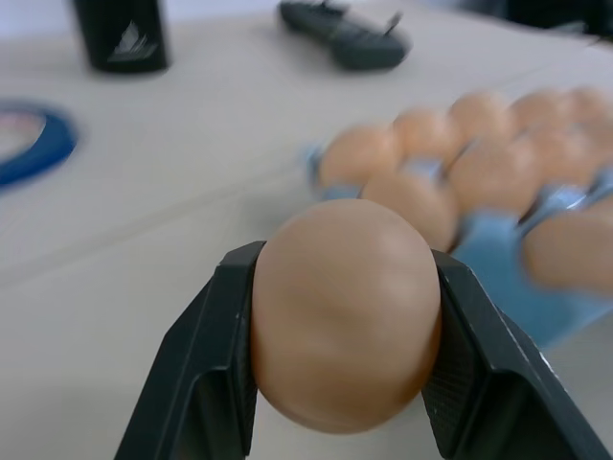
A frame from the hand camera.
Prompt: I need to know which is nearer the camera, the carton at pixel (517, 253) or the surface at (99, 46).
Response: Should be the carton at pixel (517, 253).

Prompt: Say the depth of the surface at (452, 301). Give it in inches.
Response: I'd say 2.7 inches.

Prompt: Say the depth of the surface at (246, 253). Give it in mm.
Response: Maybe 83 millimeters.

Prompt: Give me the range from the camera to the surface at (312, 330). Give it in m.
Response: Depth: 0.065 meters.

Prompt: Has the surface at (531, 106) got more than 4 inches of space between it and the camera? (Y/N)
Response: Y

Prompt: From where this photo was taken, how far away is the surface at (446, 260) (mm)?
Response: The camera is 80 millimeters from the surface at (446, 260).

